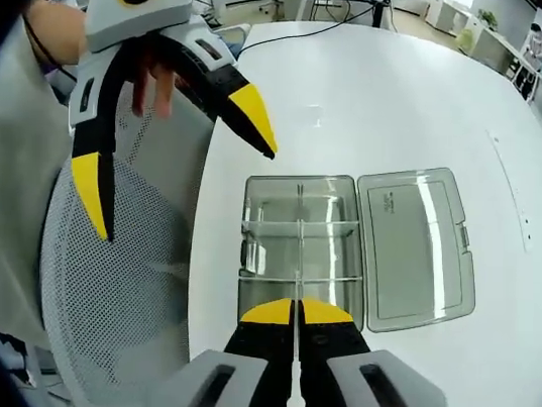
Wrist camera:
Does the point at (177, 158) appear deeper in the image than the point at (371, 225)? Write 1 for yes and 0 for no. 1
Nearer to camera: the point at (295, 125), or the point at (330, 287)? The point at (330, 287).
quick check: the point at (391, 120) or the point at (341, 188) closer to cam? The point at (341, 188).
What's the distance to the worktop at pixel (404, 90) from the camera position? 329 mm.
What's the depth of the point at (378, 110) in this frame? 310 mm.
